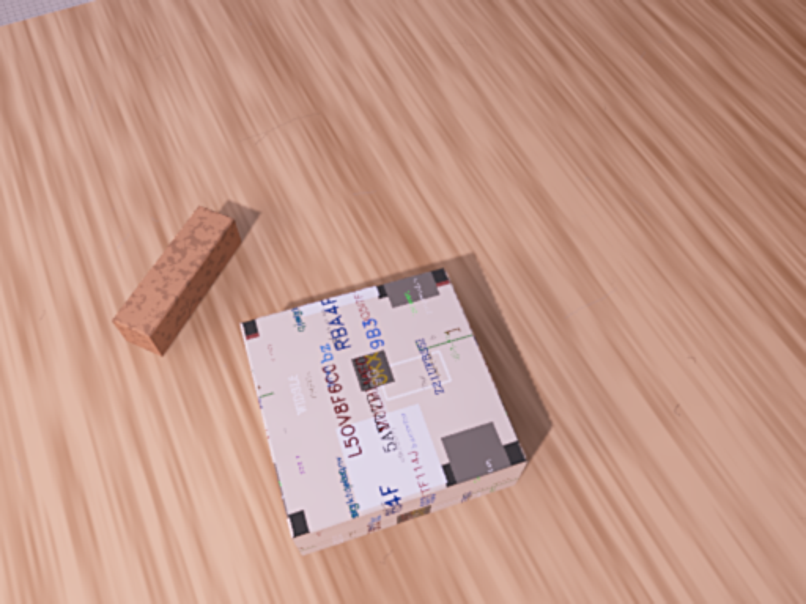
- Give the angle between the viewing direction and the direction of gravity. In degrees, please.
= 30
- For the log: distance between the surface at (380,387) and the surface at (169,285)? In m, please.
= 0.115
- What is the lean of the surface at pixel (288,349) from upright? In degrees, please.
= 90
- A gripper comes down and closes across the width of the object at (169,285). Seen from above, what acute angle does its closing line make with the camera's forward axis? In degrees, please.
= 66
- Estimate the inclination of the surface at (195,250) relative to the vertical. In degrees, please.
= 89
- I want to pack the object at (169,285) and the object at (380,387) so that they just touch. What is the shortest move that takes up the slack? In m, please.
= 0.039
